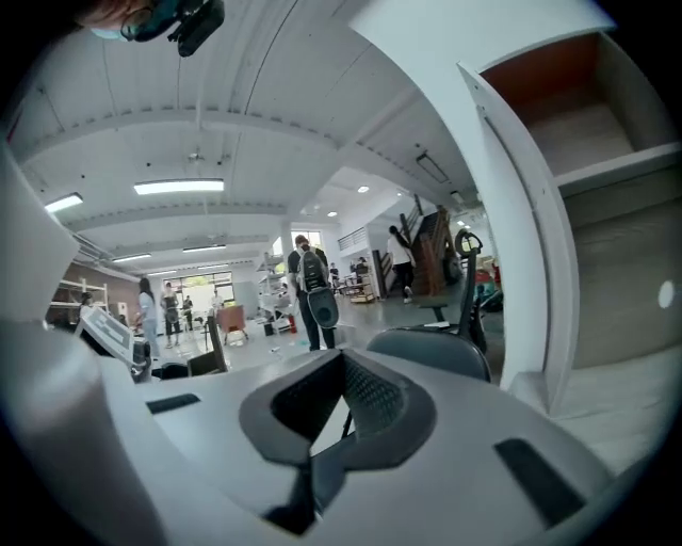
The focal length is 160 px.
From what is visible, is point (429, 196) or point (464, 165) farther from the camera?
point (429, 196)

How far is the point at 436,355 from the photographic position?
35.8cm

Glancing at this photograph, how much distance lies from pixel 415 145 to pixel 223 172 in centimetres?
266.9

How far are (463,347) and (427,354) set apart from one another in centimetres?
9.7

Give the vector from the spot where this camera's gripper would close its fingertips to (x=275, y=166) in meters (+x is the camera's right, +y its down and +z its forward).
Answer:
(-0.915, -1.461, 1.777)

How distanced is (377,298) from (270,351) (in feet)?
7.929

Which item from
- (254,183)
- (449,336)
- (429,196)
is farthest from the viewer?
(429,196)

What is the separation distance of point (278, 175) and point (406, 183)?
219.0 cm

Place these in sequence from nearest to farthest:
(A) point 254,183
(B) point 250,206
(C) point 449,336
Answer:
(C) point 449,336 → (A) point 254,183 → (B) point 250,206

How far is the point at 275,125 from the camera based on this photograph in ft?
3.959

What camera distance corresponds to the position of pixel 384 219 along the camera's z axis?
4.118m

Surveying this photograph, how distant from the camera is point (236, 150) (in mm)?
1401

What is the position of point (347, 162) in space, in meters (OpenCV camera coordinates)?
(0.057, -1.383, 1.849)

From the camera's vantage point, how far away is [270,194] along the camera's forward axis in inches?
97.94

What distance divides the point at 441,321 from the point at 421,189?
2.921m

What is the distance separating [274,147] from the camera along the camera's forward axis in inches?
60.89

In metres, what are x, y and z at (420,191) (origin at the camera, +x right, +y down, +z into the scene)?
(1.598, -1.646, 2.985)

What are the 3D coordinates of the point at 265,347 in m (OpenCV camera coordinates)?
(-1.289, 1.272, 2.396)

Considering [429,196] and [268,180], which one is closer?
[268,180]

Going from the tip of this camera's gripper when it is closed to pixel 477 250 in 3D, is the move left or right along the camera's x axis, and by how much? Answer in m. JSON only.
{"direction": "right", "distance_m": 0.686}

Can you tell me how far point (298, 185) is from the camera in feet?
7.961

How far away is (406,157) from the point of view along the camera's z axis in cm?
214.9

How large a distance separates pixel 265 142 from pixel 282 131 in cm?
32.5

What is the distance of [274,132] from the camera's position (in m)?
1.219

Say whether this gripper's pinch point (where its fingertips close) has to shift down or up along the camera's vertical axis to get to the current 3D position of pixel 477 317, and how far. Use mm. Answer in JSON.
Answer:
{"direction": "down", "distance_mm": 218}

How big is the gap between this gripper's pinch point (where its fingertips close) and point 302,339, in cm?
278.9

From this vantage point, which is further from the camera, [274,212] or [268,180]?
[274,212]
